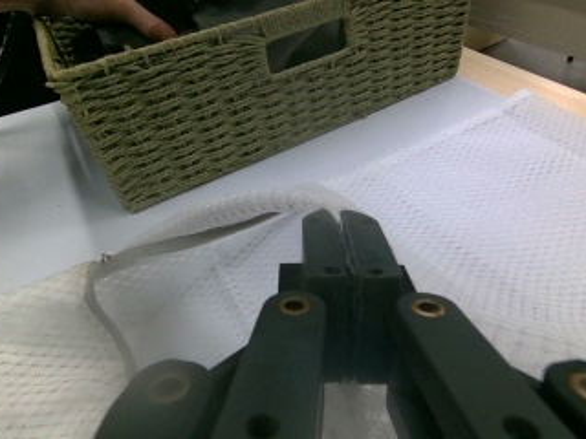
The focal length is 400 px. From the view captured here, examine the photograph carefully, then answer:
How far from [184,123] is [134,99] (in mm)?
41

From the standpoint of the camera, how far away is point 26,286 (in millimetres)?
286

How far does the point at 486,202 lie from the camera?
0.297 meters

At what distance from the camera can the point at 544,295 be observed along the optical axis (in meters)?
0.235

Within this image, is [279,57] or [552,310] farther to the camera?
[279,57]

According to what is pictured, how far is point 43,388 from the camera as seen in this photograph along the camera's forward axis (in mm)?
229

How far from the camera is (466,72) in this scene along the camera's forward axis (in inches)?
17.53

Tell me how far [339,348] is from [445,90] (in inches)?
16.06

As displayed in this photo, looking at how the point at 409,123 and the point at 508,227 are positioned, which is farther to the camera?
the point at 409,123

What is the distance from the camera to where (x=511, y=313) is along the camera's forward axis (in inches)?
9.05

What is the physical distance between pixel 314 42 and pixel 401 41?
9.1 centimetres

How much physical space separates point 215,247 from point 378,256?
0.220 metres

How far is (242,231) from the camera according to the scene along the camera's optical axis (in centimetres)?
30.3

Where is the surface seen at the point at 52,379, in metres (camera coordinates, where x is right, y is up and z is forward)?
(-0.140, -0.093, 0.233)

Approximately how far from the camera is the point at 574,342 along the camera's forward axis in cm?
21.3

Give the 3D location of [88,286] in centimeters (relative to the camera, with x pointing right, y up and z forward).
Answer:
(-14.1, -4.6, 27.6)

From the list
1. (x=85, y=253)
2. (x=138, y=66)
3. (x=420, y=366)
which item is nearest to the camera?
(x=420, y=366)

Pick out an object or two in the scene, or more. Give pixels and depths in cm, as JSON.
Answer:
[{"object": "table", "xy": [33, 172], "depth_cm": 39.9}, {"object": "wicker basket", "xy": [233, 117], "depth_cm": 33.1}]
